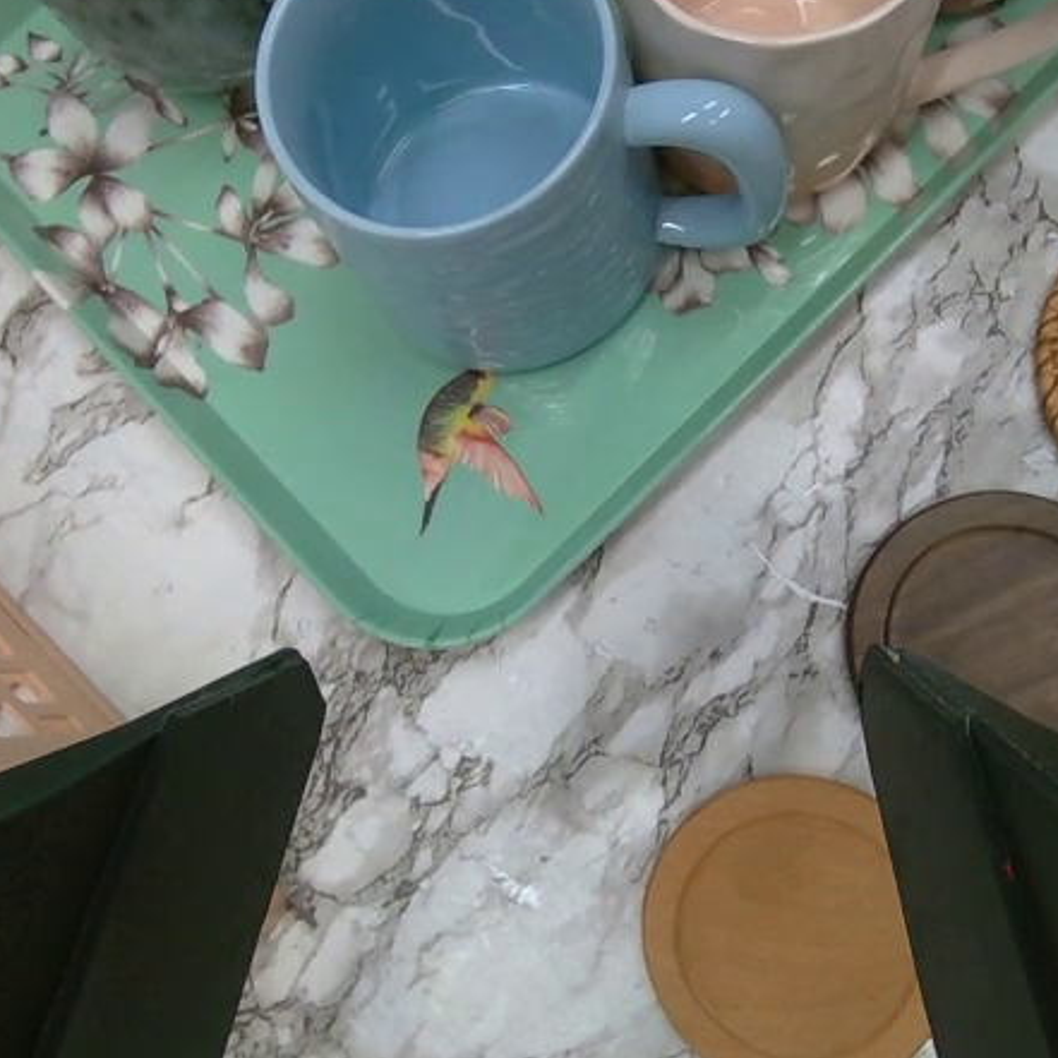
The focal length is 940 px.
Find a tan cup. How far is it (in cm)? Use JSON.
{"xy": [824, 46], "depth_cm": 21.8}
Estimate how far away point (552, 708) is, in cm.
29.3
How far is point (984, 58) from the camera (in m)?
0.265
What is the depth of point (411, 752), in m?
0.295
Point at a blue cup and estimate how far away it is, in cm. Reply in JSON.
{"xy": [457, 121], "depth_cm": 30.5}
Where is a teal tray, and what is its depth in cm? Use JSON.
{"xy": [140, 202], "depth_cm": 32.8}
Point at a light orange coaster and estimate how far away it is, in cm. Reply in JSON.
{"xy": [776, 929], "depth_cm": 27.2}
